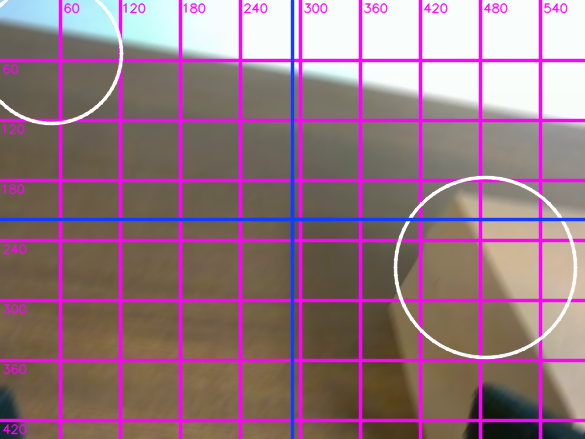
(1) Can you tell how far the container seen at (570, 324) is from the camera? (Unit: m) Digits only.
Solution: 0.193
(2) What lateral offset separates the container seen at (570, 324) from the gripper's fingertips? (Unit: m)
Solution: 0.135 to the right
